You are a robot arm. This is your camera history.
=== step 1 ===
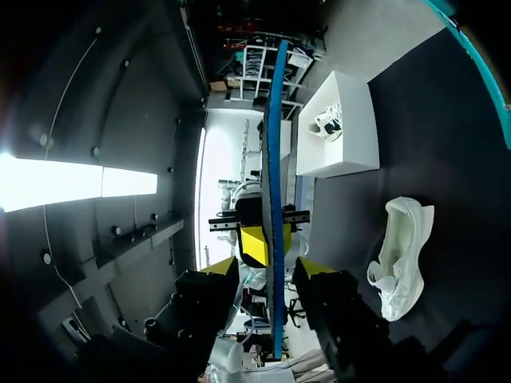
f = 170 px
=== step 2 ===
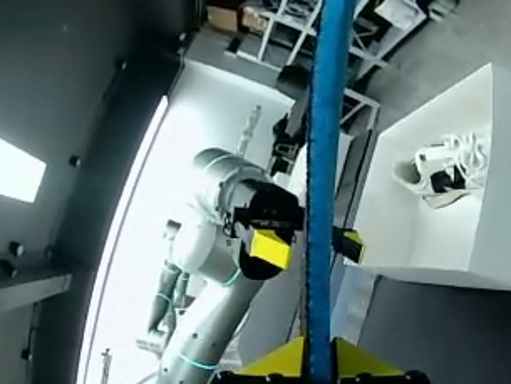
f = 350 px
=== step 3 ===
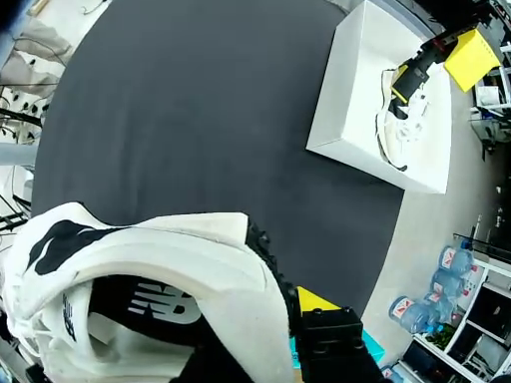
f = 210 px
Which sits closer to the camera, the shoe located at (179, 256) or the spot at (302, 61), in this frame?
That would be the shoe located at (179, 256).

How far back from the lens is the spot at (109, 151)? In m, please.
Maybe 0.35 metres.

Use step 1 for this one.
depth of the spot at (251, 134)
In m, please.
Somewhere near 4.39 metres.

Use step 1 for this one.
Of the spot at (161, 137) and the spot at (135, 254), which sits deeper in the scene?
The spot at (161, 137) is farther.

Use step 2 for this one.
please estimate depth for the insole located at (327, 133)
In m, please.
Estimated at 0.08 metres.

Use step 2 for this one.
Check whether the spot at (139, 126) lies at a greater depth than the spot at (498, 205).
yes

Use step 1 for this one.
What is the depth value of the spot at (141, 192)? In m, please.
Depth: 1.71 metres.

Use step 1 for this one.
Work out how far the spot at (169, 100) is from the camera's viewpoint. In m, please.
3.26 metres or so.

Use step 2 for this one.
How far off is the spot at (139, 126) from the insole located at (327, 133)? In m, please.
5.01 metres or so.

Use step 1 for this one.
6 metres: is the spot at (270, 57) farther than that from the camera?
no

